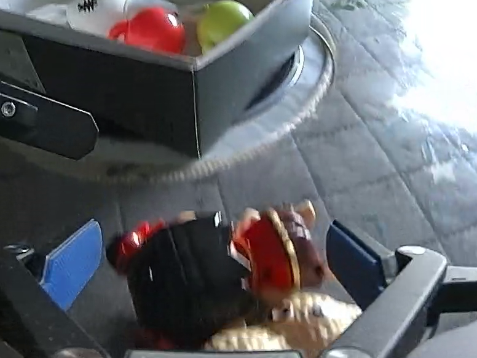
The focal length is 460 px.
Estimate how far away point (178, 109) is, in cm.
27.4
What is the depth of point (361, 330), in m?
0.062
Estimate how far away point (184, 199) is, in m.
0.266
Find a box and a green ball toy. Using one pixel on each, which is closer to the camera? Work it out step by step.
Box: at (177, 101), depth ≈ 27.0 cm
Green ball toy: at (225, 15), depth ≈ 34.9 cm
Compare the depths: 27.0 < 34.9
Closer: box
